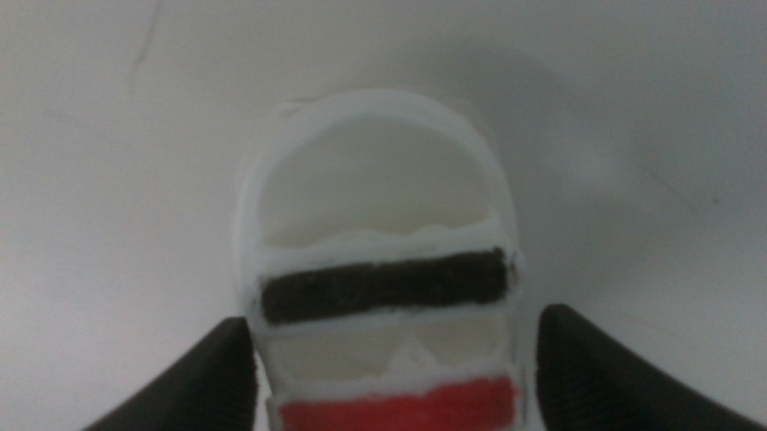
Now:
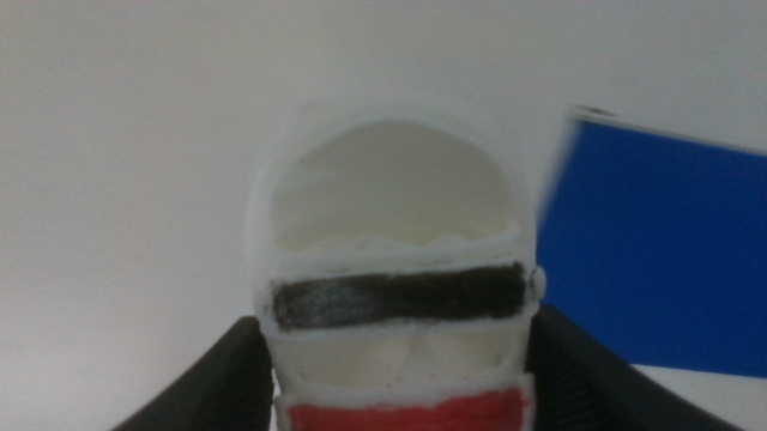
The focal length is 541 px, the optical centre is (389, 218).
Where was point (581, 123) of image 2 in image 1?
out of view
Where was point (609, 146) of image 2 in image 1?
out of view
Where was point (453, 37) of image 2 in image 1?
out of view
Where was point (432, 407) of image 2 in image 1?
moved
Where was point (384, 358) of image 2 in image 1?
moved
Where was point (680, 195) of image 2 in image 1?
out of view
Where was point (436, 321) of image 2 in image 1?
moved
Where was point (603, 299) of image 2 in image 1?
out of view
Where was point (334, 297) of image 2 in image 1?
moved
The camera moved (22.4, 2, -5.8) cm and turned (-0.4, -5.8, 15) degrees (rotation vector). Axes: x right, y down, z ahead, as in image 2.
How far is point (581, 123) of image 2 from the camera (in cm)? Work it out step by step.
Match in image 1: out of view, so can't triangulate
Estimated depth ≈ 19.2 cm
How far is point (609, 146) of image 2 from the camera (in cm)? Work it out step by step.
Match in image 1: out of view, so can't triangulate
Estimated depth ≈ 19.4 cm
